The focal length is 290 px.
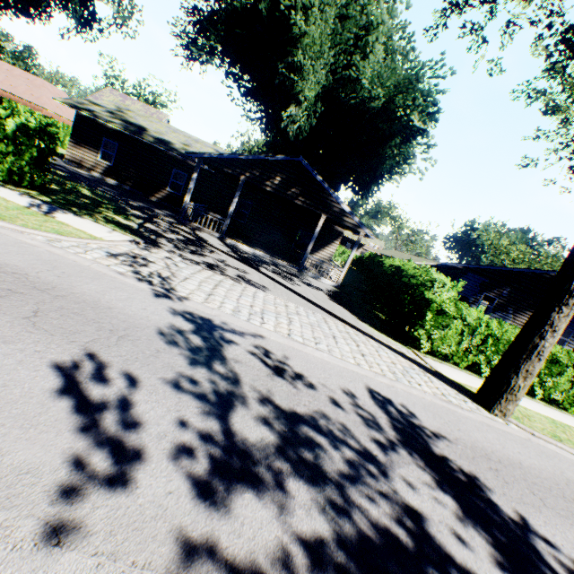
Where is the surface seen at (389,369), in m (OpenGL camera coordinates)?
(2.65, -2.14, -7.39)

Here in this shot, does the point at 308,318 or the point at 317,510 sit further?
the point at 308,318

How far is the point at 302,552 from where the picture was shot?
7.79 ft

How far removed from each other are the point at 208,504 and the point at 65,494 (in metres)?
1.05

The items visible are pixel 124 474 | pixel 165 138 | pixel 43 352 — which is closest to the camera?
pixel 124 474

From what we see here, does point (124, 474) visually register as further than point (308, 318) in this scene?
No

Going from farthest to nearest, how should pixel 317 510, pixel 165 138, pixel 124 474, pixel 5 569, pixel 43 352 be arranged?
pixel 165 138 → pixel 43 352 → pixel 317 510 → pixel 124 474 → pixel 5 569

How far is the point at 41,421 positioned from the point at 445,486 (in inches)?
188

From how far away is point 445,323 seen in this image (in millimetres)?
10383

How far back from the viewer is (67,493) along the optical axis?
6.83ft

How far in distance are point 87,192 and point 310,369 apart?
13.7m

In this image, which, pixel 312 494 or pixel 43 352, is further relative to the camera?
pixel 43 352

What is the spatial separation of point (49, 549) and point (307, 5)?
29490 mm

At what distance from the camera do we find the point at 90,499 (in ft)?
6.91

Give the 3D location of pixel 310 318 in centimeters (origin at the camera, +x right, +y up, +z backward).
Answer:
(73, -97, -877)

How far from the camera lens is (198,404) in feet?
11.3

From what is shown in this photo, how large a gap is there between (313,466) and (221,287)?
5.50 m

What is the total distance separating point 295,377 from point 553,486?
16.8ft

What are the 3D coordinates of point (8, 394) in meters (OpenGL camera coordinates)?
(-2.52, -0.97, -2.59)

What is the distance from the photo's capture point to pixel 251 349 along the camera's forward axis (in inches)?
211

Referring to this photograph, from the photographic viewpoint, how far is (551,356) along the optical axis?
10.8m

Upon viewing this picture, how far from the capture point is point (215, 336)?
5219mm

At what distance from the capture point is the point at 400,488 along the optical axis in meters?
3.54
